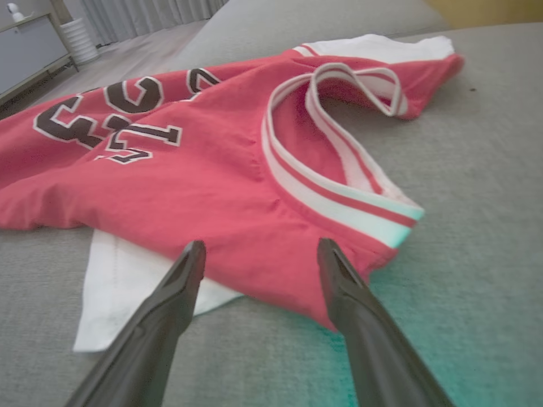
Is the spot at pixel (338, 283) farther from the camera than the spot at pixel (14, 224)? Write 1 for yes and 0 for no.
0
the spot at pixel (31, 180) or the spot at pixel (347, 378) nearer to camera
spot at pixel (347, 378)
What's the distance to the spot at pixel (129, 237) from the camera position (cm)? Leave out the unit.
13.6
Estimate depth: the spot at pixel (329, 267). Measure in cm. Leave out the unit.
9.2
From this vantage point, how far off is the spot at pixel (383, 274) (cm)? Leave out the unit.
11.4
